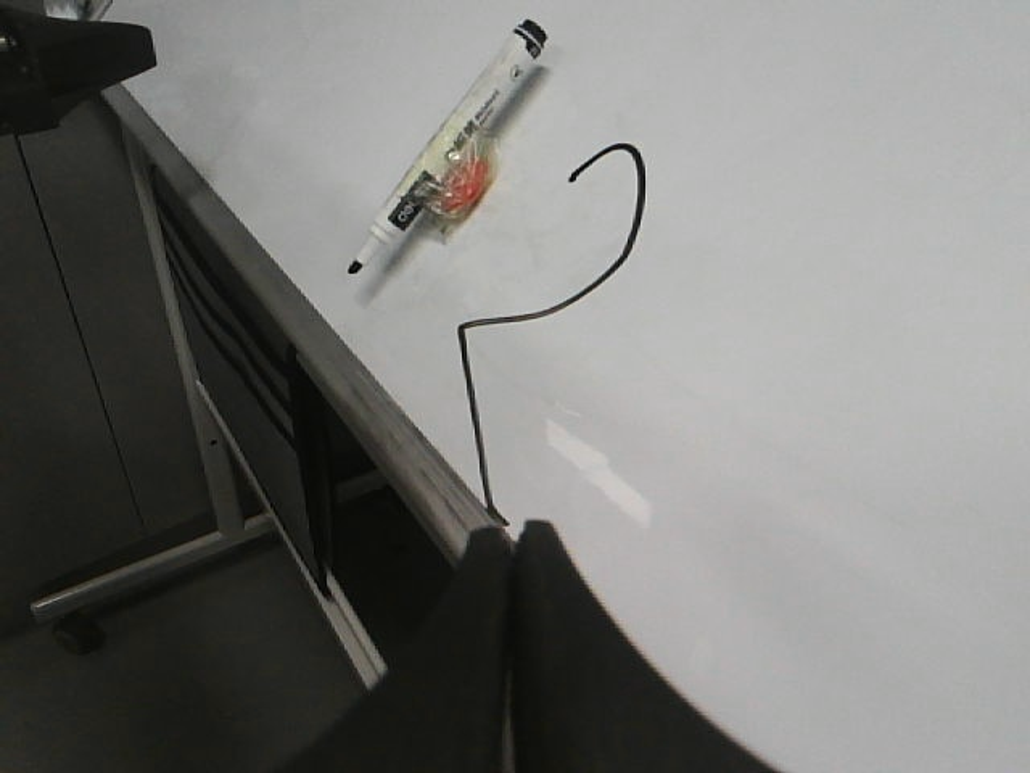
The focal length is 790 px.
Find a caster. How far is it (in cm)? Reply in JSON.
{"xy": [76, 632], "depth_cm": 118.8}
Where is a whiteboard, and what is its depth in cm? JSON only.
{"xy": [766, 435], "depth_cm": 24.3}
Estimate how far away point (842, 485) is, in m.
0.225
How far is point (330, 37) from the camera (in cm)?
49.2
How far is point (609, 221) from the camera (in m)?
0.309
